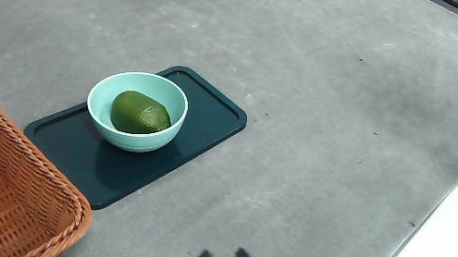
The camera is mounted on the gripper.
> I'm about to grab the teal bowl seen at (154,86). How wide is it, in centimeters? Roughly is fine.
12 cm
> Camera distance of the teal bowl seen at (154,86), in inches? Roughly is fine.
22 in
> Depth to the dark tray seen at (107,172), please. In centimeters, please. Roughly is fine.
51 cm
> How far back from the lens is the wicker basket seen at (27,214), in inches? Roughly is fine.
18 in
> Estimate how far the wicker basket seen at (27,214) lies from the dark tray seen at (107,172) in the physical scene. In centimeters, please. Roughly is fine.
10 cm
